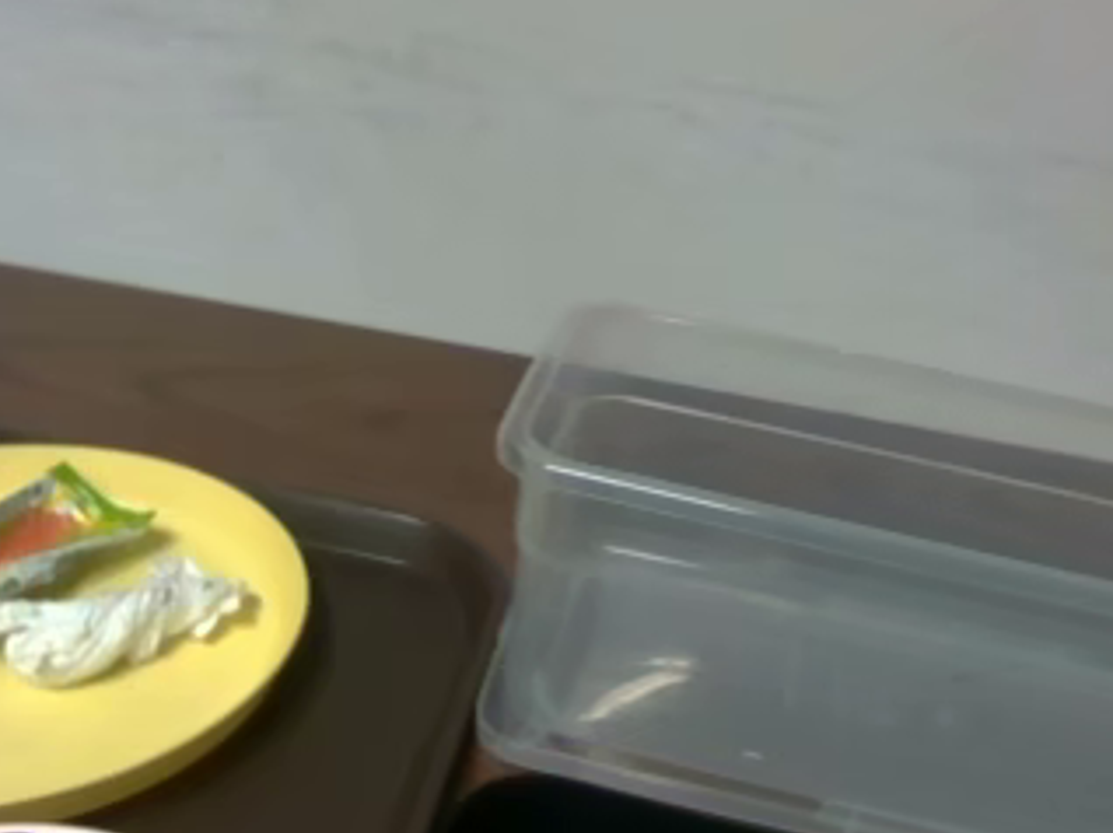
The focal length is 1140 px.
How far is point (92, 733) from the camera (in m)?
0.326
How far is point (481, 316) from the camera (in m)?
0.618
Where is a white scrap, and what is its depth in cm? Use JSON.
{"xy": [106, 628], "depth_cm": 34.8}
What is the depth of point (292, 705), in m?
0.353
